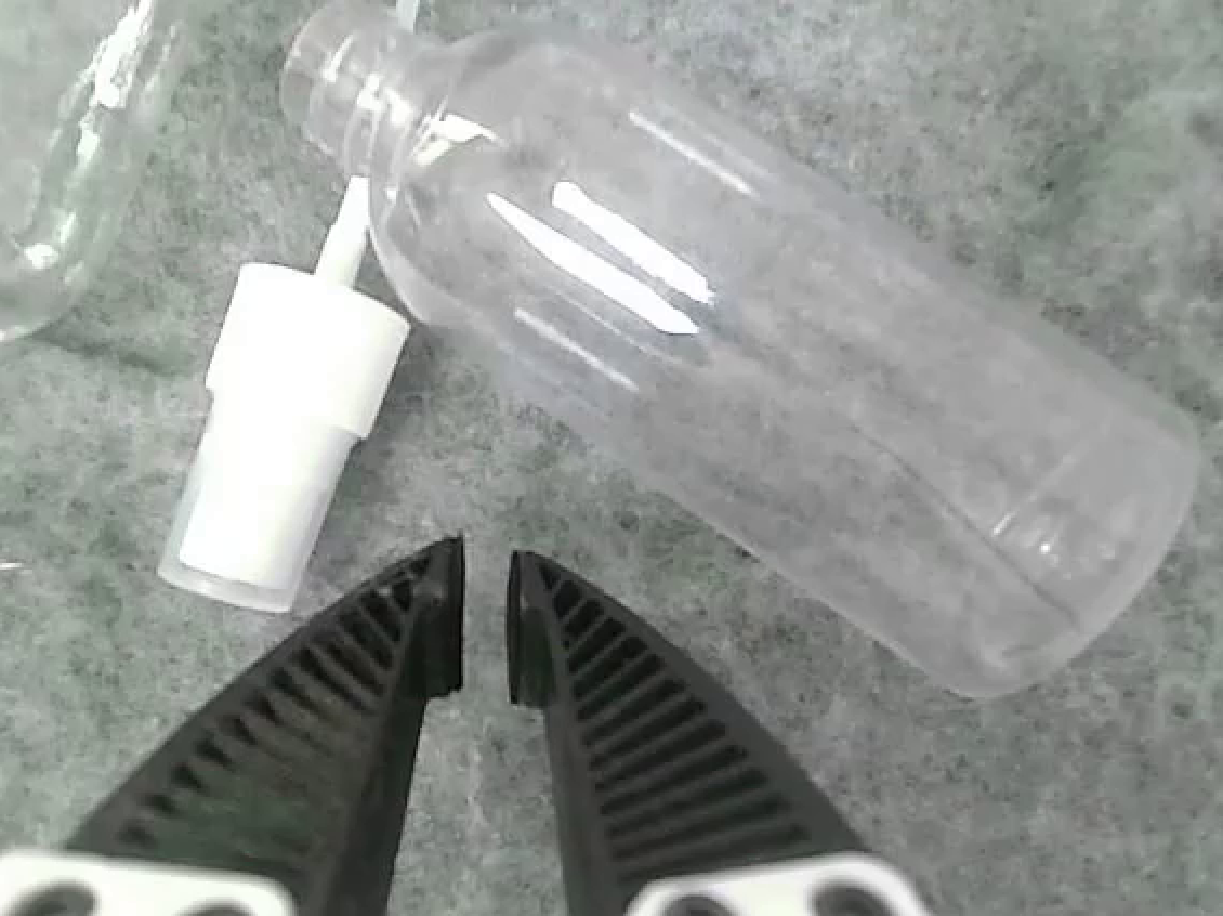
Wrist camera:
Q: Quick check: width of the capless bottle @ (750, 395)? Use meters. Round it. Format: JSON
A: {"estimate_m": 0.05}
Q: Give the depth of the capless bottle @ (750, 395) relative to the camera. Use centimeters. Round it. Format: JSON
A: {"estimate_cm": 14}
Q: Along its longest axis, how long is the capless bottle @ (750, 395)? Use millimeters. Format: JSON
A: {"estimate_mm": 147}
